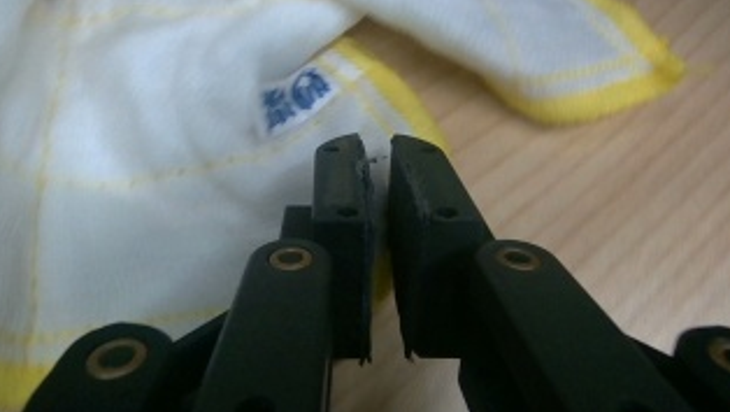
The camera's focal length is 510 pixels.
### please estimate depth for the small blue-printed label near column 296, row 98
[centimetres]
Maybe 10.4 cm.

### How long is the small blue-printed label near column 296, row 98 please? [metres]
I make the small blue-printed label near column 296, row 98 about 0.016 m.

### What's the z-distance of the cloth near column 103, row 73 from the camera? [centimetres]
Close to 10.7 cm.

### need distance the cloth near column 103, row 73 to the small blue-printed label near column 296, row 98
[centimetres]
~4.2 cm

